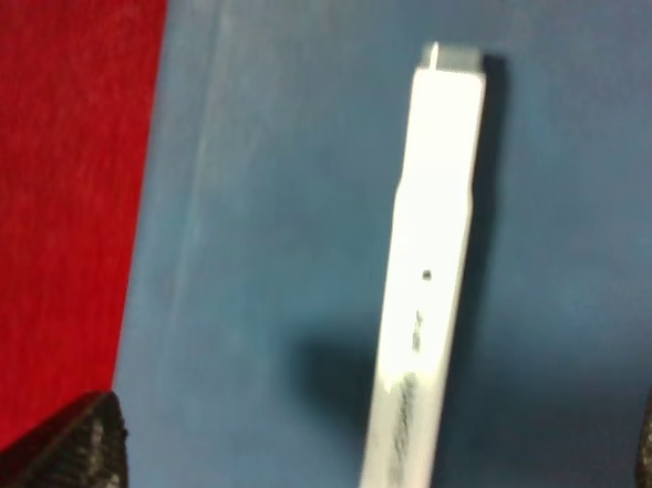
Q: hand lined up w/ the pen at 431,288 to within 1 cm?
A: No
Q: Which way to the notebook cover at 267,221 from the tool tip, left or right?
A: Left
Q: Would moving the gripper 5 cm in its pointing direction leave it still before the pen at 431,288?
A: No
